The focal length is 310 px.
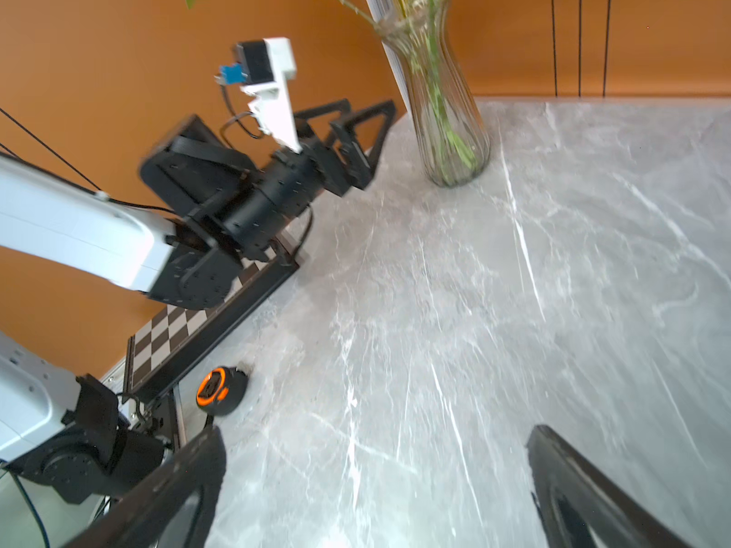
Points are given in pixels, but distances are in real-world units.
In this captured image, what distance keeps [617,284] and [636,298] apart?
0.060ft

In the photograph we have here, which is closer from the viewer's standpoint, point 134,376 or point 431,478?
point 431,478

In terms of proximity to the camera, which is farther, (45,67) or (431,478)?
(45,67)

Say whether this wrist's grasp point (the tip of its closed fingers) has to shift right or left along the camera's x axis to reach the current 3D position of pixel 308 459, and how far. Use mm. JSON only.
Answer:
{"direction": "left", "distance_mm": 59}

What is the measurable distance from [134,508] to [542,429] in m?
0.10

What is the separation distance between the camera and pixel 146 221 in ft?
0.90

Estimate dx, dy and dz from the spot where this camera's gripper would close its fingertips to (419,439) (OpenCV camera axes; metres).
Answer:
(0.047, 0.092, 0.185)

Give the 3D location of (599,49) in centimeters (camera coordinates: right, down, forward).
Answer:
(33.4, -30.0, 41.8)

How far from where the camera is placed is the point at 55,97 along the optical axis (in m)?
0.45

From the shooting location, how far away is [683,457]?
7.76 inches

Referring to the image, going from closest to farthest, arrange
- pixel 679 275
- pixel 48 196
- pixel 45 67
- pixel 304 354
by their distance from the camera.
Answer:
pixel 48 196
pixel 679 275
pixel 304 354
pixel 45 67

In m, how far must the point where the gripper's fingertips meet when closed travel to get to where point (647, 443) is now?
0.23

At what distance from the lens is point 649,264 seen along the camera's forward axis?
10.68 inches

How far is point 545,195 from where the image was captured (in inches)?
14.68

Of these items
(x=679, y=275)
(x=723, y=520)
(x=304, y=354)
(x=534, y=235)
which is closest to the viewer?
(x=723, y=520)

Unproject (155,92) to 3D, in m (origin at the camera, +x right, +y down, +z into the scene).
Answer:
(-0.344, -0.281, 0.508)

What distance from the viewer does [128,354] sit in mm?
553

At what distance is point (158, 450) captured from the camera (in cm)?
39.3

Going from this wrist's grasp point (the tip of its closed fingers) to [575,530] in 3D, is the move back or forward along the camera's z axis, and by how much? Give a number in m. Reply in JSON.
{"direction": "back", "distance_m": 0.018}

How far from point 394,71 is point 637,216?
605mm

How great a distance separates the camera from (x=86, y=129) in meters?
0.48

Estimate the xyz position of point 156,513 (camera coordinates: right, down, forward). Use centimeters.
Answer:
(-4.5, 4.9, 7.0)

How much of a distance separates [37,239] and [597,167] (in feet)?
1.80

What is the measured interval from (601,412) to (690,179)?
249 millimetres

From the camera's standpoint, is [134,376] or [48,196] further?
[134,376]

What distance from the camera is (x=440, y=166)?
0.45 meters

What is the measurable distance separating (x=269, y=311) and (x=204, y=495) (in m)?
0.42
